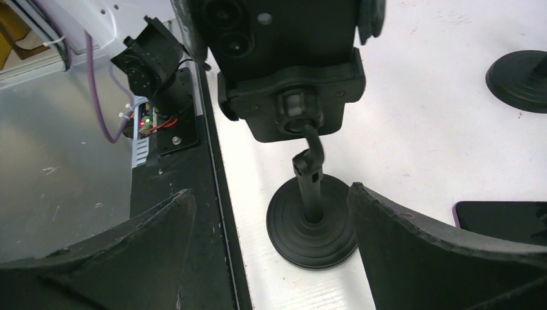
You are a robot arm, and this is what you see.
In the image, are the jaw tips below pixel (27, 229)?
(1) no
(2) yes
1
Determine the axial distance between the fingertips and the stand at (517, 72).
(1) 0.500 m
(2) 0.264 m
2
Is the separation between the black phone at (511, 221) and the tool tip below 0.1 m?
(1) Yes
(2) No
2
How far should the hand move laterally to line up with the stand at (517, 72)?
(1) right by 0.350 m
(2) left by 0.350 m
1
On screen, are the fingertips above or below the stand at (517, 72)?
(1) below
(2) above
1
